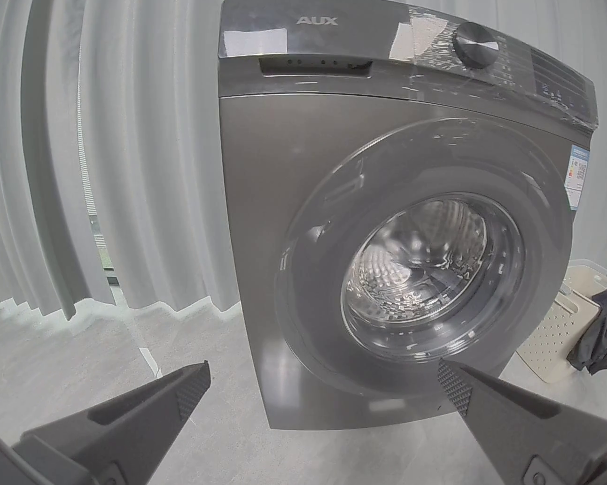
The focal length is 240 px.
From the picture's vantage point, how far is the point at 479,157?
24.0cm

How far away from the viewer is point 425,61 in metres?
0.213

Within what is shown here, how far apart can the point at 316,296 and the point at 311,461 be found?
18.92 inches

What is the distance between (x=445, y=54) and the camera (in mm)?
209

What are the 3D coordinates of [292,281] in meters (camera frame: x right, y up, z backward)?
(-0.014, -0.049, -0.308)

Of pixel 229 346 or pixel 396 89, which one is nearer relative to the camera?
pixel 396 89

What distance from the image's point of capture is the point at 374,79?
23.1 cm

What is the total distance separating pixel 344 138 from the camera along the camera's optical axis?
262mm

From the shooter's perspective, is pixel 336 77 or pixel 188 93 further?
pixel 188 93

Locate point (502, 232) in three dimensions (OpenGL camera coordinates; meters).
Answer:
(0.307, 0.016, -0.309)

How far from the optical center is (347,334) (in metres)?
0.368

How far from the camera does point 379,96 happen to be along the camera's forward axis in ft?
0.790

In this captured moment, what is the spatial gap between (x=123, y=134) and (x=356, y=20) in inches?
34.60

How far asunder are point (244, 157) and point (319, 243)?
5.31 inches

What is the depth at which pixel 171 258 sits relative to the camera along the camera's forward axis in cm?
90.4

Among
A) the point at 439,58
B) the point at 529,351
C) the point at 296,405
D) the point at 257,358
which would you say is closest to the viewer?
the point at 439,58

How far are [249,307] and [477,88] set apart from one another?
43.5 cm

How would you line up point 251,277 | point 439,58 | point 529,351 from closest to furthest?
point 439,58
point 251,277
point 529,351

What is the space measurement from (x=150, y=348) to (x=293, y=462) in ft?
2.127

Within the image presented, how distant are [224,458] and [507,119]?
2.862 feet

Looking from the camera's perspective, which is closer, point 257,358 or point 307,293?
point 307,293

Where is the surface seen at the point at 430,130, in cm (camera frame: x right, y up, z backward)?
(13.5, 12.1, -22.9)

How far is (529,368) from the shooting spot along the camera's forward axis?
0.608 metres
